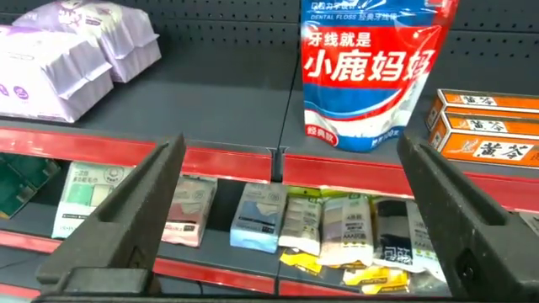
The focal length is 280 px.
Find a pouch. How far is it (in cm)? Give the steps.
Position in the image: (370, 71)
Endpoints: (301, 75), (428, 75)
Apparent size = 428 − 301 = 127 px
True size ≈ 13.3 cm
Depth = focal length × true size / apparent size = 280 × 13.3 / 127 = 29.3 cm
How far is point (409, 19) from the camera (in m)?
0.260
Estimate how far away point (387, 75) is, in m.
0.281
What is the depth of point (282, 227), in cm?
69.2
